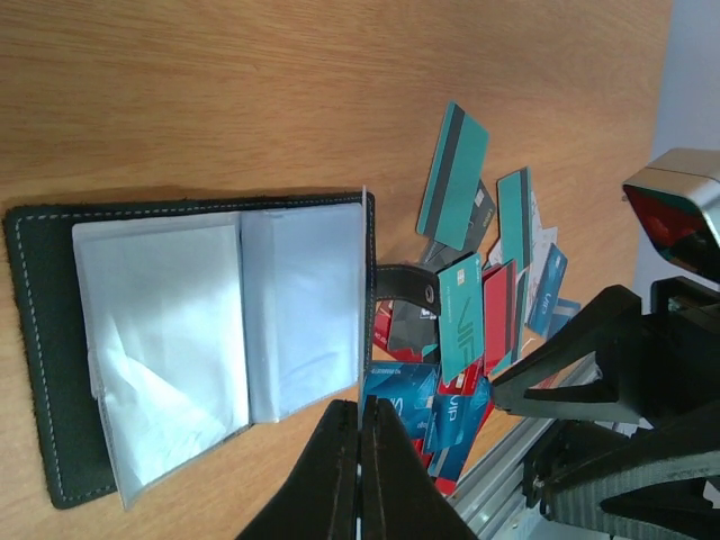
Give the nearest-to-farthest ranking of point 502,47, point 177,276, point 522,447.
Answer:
point 177,276 < point 502,47 < point 522,447

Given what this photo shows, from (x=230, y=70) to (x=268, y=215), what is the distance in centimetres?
5.8

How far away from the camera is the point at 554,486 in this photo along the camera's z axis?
144mm

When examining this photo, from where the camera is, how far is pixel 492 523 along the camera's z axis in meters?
0.426

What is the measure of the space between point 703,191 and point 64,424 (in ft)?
0.729

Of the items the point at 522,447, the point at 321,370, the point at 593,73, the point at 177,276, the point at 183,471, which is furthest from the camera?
the point at 522,447

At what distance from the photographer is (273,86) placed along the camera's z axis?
185mm

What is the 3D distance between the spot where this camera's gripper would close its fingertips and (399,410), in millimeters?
201

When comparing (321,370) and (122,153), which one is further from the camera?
(321,370)

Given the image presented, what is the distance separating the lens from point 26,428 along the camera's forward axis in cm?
14.3

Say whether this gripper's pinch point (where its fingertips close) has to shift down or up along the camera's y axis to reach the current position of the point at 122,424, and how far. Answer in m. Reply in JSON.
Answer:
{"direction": "down", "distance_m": 0.019}

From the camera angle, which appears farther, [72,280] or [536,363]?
[536,363]

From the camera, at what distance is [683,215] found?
0.148m

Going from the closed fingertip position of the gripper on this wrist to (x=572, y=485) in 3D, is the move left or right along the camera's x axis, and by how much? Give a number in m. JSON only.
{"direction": "right", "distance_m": 0.069}

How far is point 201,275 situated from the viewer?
0.166 m

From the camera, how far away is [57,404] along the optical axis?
14.6cm

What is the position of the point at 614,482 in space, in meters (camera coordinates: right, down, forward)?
(0.081, 0.068, 0.137)

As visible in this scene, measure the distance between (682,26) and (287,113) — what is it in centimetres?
66.3

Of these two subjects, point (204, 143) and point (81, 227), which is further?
point (204, 143)

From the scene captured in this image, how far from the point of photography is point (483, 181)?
0.313 metres

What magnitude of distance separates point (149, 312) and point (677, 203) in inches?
7.23

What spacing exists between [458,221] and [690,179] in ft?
0.519

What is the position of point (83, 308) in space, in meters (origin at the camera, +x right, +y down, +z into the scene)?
(-0.085, 0.013, 0.136)

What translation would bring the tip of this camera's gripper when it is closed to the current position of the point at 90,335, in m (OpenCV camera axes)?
(-0.085, -0.012, 0.044)

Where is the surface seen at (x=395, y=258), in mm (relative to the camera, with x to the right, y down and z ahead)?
(23, -5, 260)

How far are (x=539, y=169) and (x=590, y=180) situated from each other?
128 mm

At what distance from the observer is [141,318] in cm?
15.1
